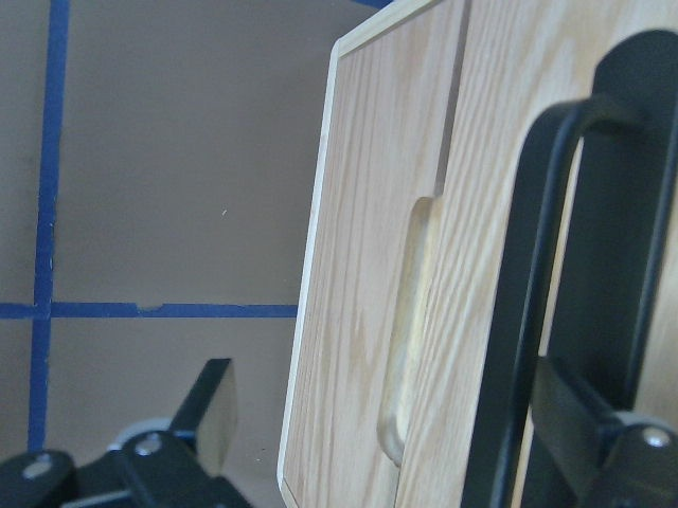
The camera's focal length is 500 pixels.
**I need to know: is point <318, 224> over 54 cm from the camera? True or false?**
False.

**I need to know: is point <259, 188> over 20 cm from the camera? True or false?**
True.

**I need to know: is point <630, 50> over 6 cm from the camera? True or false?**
True.

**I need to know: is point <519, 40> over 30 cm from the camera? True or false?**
False.

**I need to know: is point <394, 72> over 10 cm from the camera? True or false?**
True.

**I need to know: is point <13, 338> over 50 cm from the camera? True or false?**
False.

